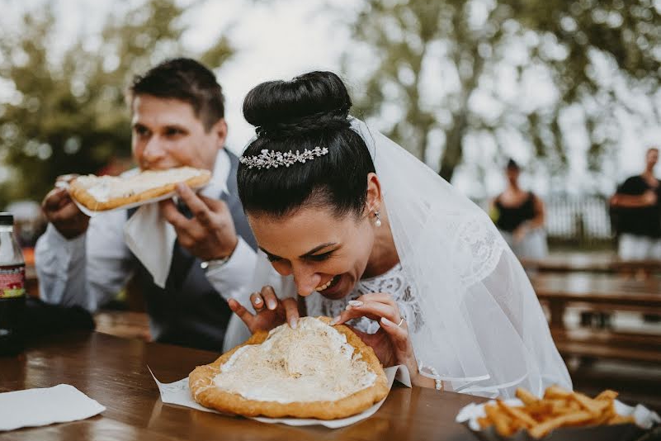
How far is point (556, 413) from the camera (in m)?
0.97
